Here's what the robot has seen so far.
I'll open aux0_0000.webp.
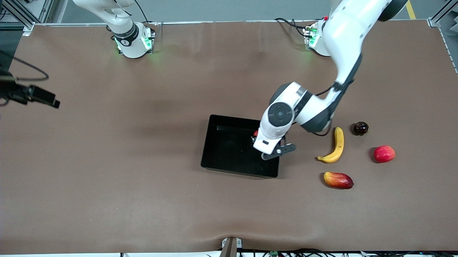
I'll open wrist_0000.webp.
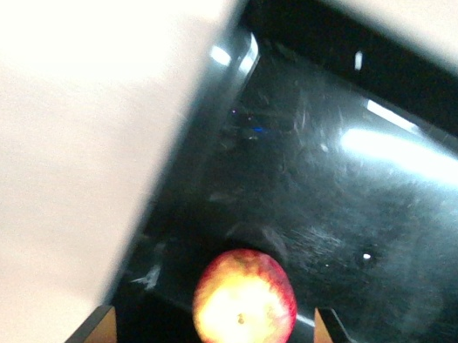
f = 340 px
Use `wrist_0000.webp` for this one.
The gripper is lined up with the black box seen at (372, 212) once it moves 12cm to the right and 4cm up.
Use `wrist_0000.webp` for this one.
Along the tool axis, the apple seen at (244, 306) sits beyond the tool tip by 6cm.
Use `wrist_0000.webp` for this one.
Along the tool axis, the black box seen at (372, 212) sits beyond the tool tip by 11cm.
